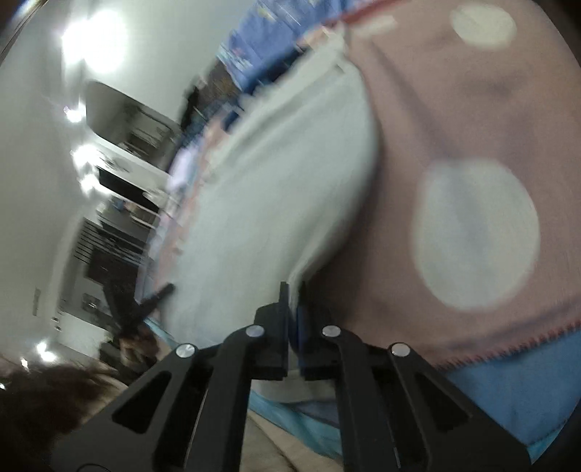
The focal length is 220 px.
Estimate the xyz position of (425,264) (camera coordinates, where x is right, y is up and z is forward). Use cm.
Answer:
(6.9, -1.8, 9.8)

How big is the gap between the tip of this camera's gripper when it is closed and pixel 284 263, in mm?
41

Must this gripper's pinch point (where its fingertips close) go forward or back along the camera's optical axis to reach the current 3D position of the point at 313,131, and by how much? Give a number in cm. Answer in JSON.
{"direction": "forward", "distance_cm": 9.2}

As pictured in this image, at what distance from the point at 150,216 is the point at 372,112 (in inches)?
195.41

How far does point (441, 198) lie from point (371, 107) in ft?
0.376

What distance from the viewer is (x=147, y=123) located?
326.1 cm

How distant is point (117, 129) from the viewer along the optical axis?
9.068 ft

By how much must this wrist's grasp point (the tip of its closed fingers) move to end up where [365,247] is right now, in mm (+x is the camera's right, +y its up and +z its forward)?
(44, 26, 3)

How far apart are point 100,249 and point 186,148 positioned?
5.347 m

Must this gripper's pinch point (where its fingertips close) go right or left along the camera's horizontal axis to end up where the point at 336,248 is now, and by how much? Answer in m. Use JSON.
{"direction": "right", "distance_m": 0.029}

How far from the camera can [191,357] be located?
64 mm

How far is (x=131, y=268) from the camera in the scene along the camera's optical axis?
4103 millimetres

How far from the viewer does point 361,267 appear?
0.128 m

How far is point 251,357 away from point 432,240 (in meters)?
0.100

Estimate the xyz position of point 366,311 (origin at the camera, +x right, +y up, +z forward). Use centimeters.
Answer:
(4.2, -4.6, 11.5)

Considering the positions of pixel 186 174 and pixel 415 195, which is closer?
pixel 415 195

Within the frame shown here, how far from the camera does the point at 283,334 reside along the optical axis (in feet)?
0.279

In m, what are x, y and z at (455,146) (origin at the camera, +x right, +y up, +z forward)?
(0.097, 0.049, 0.099)

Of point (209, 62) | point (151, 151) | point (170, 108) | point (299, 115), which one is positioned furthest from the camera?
point (151, 151)

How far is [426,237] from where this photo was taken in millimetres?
102

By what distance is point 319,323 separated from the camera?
0.291ft

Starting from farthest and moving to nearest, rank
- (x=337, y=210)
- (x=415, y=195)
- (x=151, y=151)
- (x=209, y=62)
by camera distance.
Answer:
(x=151, y=151)
(x=209, y=62)
(x=337, y=210)
(x=415, y=195)

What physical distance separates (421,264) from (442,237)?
0.060 ft

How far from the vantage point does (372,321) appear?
0.111 m

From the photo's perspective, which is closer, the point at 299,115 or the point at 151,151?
the point at 299,115

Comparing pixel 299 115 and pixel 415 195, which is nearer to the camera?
pixel 415 195

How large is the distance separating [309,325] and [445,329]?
66mm
